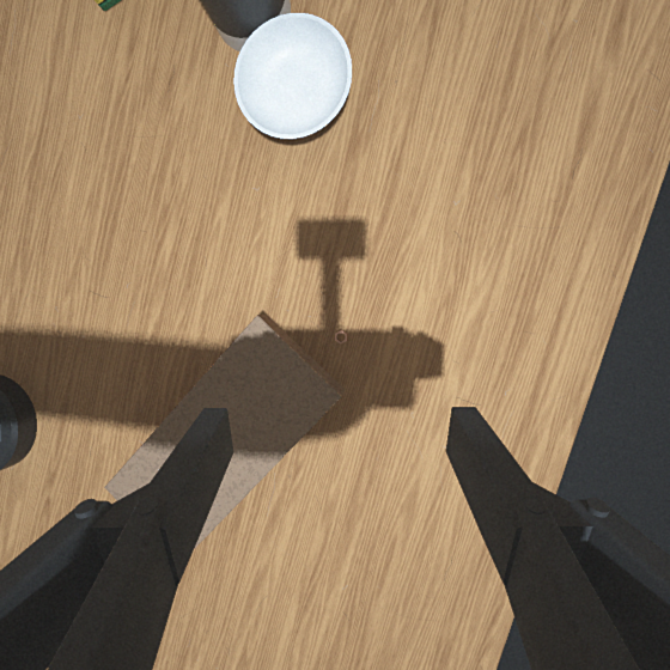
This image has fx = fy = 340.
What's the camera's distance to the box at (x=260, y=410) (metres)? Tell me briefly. I'd estimate 0.264 m.
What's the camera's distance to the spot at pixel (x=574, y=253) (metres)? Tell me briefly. I'd estimate 0.253 m.
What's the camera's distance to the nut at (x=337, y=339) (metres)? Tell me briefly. I'd estimate 0.277 m.
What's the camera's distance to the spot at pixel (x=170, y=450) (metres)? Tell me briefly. I'd estimate 0.275 m.
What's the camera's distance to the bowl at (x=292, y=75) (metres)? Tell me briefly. I'd estimate 0.268 m.
